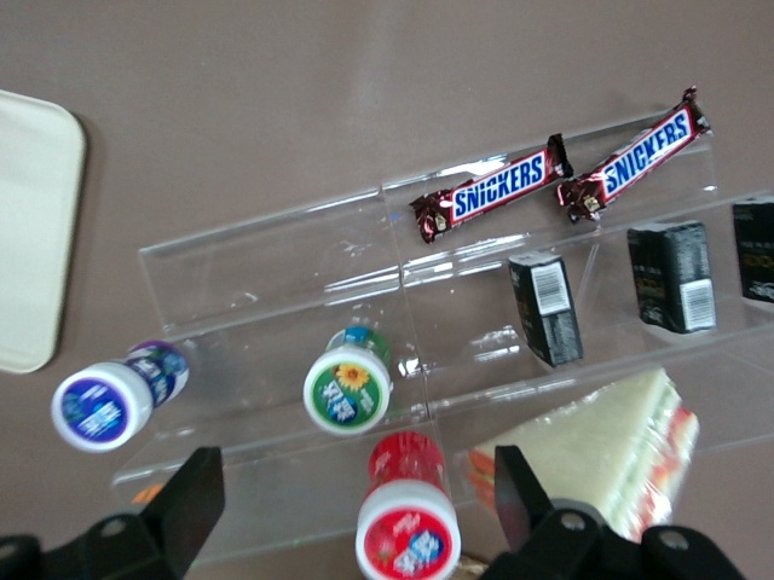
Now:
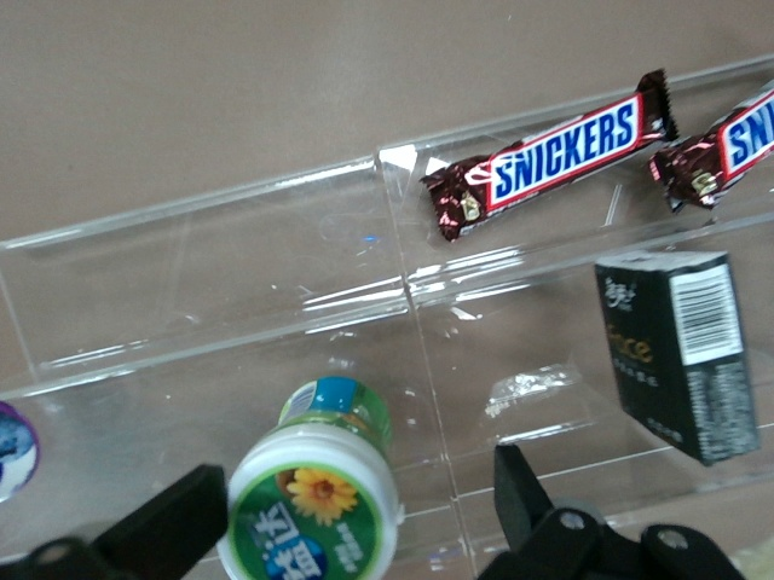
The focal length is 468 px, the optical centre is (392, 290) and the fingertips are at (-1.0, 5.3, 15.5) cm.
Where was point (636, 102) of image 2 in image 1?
[543, 154]
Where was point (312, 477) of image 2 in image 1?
[347, 367]
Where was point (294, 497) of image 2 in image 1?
[340, 377]
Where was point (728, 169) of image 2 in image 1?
[605, 195]
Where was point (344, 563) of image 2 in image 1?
[365, 408]
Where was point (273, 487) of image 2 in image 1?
[330, 374]
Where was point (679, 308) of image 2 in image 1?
[535, 284]
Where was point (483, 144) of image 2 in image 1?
[450, 179]
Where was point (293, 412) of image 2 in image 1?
[334, 345]
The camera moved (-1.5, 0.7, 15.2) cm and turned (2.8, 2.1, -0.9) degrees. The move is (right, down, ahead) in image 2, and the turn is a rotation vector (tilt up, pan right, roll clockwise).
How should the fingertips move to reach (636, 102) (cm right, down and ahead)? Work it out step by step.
In image 1: (543, 154)
Lens distortion: small
With the camera's turn undone = (543, 154) rotated by (-2.8, -2.1, 0.9) degrees = (524, 182)
Shift in x = 524 − 636 = -112 px
Pixels from centre = 524 − 392 = 132 px
Depth = (focal length × move right − pixels from centre × move ahead) ÷ shift = (468 × (-1.5) − 132 × 15.2) ÷ (-112) = (-702 − 2006.4) ÷ (-112) = -2708.4 ÷ (-112) = 24.2 cm
Right of the camera ≈ 12.8 cm
Down from the camera ≈ -9.9 cm
From the fingertips = (right, down, depth) − fingertips = (12.8, -9.9, 24.2) − (-1.0, 5.3, 15.5) = (13.8, -15.2, 8.7) cm
If I closed now, would that point be between the fingertips? no
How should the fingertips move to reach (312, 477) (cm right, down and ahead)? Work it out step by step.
In image 1: (347, 367)
Lens distortion: small
With the camera's turn undone = (347, 367) rotated by (-2.8, -2.1, 0.9) degrees = (328, 390)
Shift in y = 390 − 477 = -87 px
Pixels from centre = 390 − 290 = 100 px
Depth = (focal length × move down − pixels from centre × move ahead) ÷ shift = (468 × 0.7 − 100 × 15.2) ÷ (-87) = (327.6 − 1520) ÷ (-87) = -1192.4 ÷ (-87) = 13.7 cm
Right of the camera = (x − centre x) × depth ÷ focal length = (312 − 392) × 13.7 ÷ 468 = -2.3 cm
Down from the camera = (y − centre y) × depth ÷ focal length = (477 − 290) × 13.7 ÷ 468 = 5.5 cm
From the fingertips = (right, down, depth) − fingertips = (-2.3, 5.5, 13.7) − (-1.0, 5.3, 15.5) = (-1.3, 0.2, -1.8) cm
If I closed now, would that point be between the fingertips? yes
